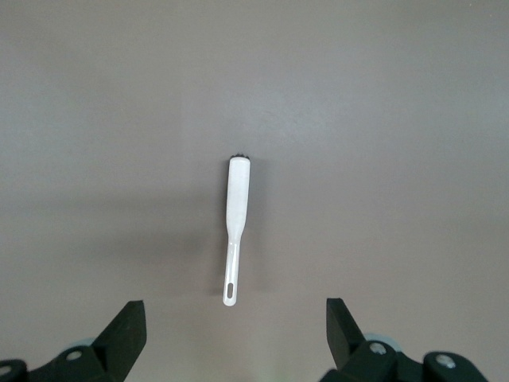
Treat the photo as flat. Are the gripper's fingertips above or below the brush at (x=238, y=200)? Below.
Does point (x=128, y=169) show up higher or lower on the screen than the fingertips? Higher.
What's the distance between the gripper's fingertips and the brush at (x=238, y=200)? 419 millimetres.
